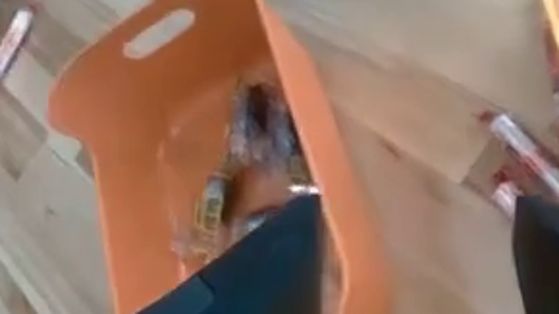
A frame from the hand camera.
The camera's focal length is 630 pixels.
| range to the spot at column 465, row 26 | 12.6in |
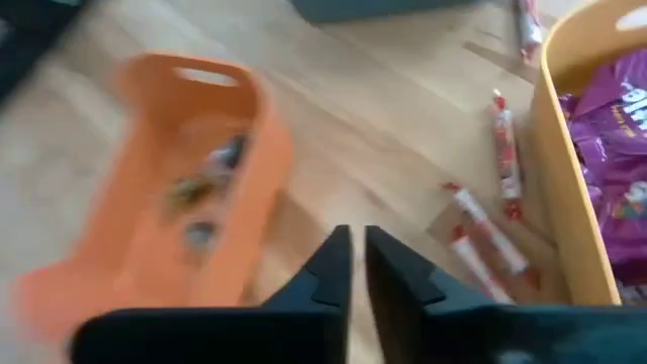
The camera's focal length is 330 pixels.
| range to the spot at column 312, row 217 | 10.2in |
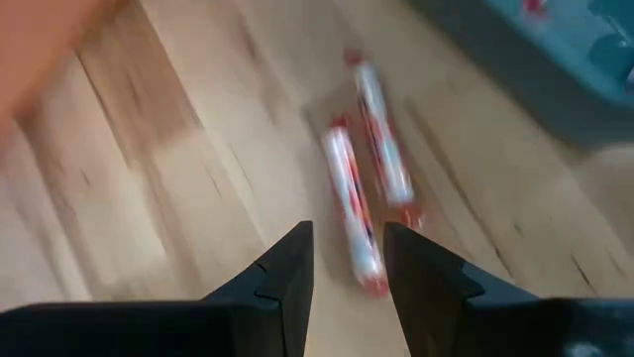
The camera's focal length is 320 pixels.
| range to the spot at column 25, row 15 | 5.5in |
